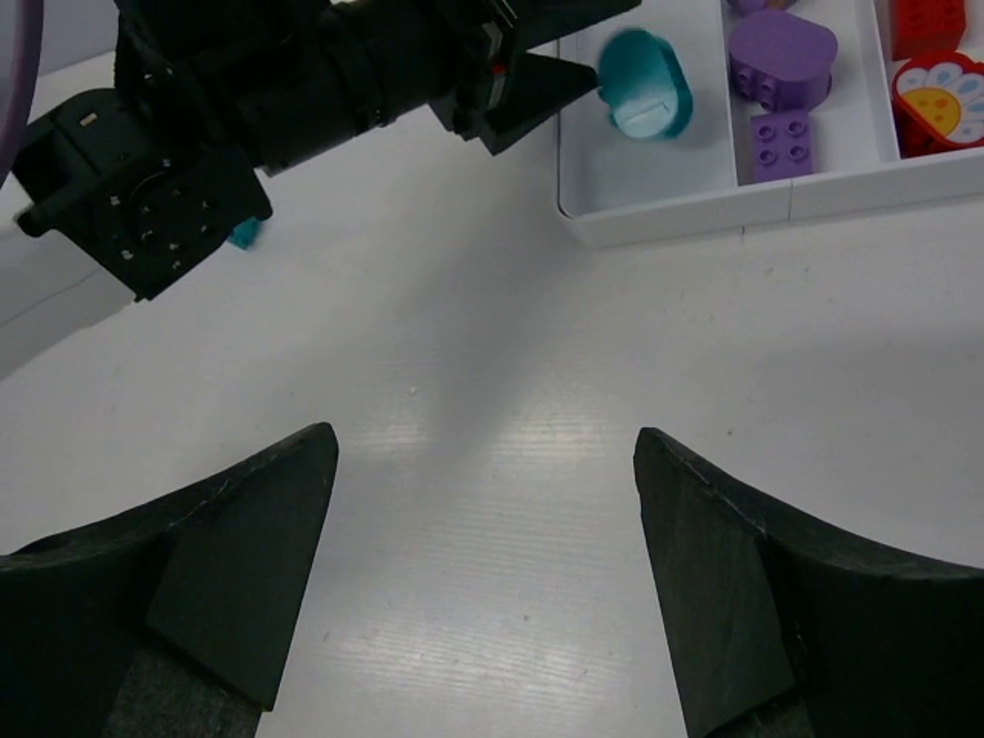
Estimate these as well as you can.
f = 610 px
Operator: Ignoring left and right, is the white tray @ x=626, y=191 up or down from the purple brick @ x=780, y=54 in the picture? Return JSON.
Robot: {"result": "down"}
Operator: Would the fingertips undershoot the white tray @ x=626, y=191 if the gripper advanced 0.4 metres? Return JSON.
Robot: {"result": false}
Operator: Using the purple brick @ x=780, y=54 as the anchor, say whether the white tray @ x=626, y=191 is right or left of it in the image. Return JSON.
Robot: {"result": "left"}
